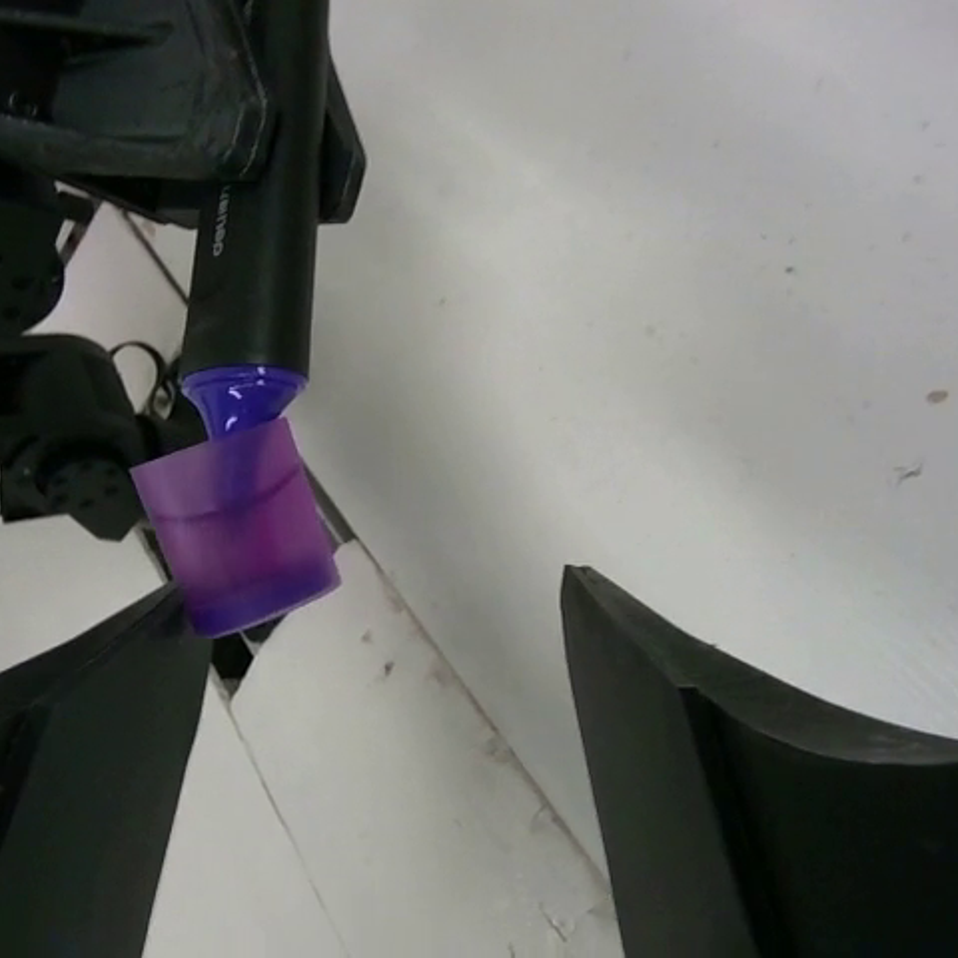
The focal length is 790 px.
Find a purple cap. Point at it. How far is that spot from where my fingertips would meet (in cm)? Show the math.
Where the fingertips would meet: pixel (387, 586), depth ≈ 14.9 cm
Purple cap: pixel (226, 499), depth ≈ 12.7 cm
Forward = object depth − fingertip depth = 12.7 − 14.9 = -2.2 cm
Right of the fingertips ≈ -2.5 cm
Down from the fingertips ≈ -1.7 cm
Total distance = √(forward² + right² + down²) = √((-2.2)² + (-2.5)² + (-1.7)²) = 3.7 cm
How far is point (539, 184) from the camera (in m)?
0.371
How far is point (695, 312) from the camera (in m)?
0.314
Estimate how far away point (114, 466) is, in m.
0.367
